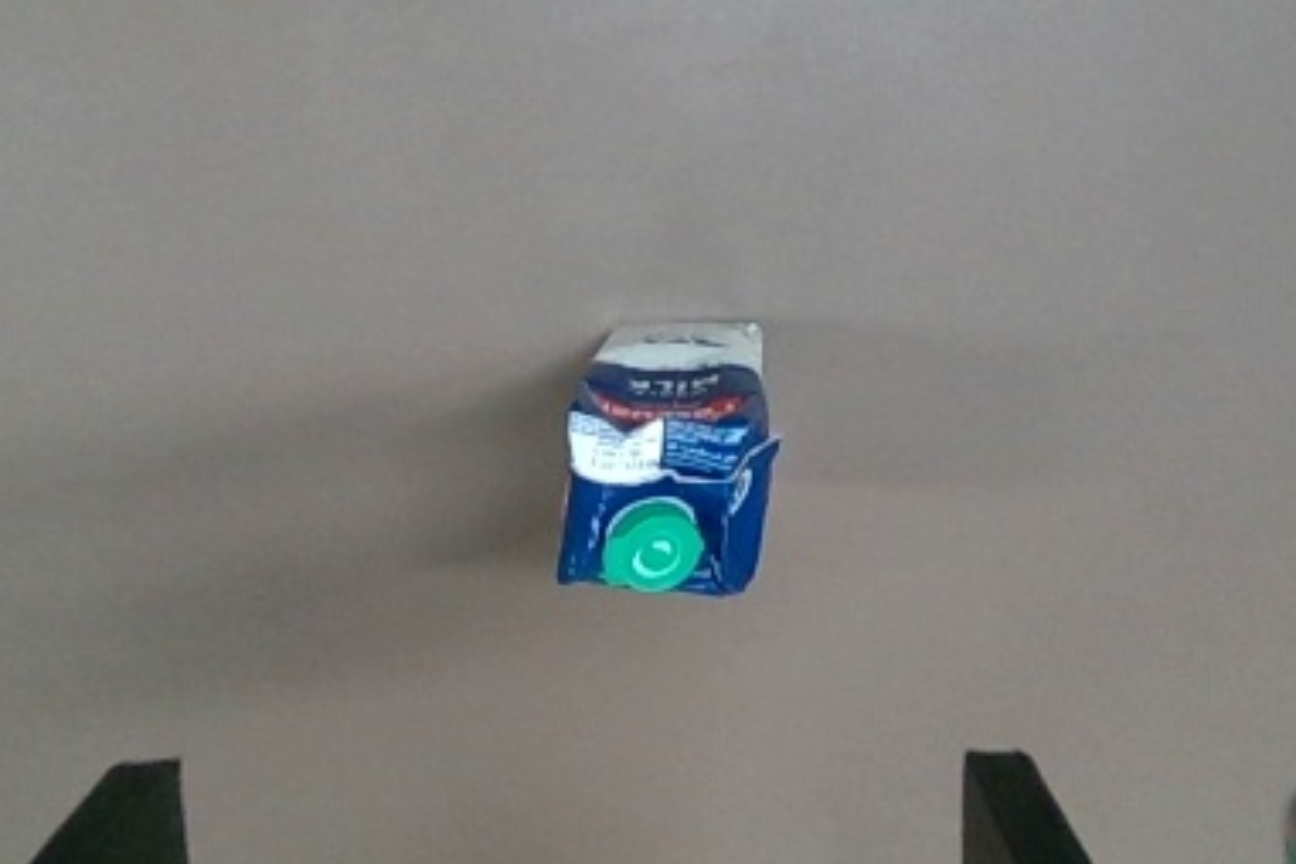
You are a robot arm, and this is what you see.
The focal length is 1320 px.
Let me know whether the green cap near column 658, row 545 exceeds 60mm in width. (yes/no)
no

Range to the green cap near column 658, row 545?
approximately 0.46m

